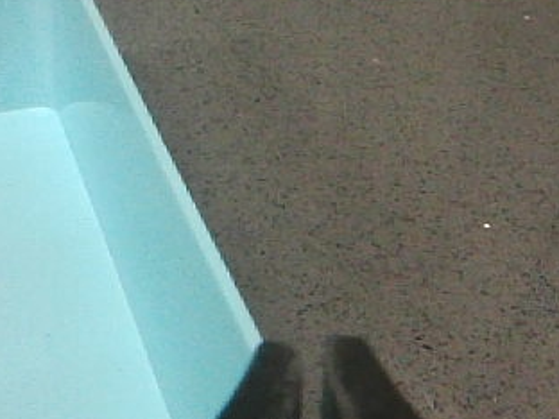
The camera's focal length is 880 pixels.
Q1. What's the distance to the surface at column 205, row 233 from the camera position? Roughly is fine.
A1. 258 mm.

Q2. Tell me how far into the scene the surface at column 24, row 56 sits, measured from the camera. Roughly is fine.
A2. 448 mm.

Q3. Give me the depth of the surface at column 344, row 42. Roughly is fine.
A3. 562 mm.

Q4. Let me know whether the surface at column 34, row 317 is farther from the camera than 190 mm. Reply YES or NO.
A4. YES.

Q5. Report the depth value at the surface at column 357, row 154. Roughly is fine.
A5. 470 mm.

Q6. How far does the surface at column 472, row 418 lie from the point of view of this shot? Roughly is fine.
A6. 344 mm.

